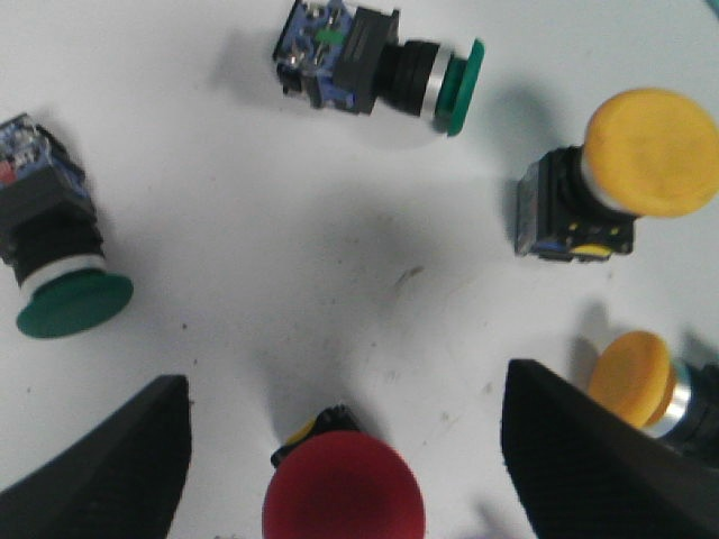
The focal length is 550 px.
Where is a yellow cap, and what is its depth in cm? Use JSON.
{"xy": [653, 140], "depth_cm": 15.1}
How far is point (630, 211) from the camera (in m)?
0.16
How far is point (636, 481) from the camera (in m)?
0.07
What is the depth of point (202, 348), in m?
0.21
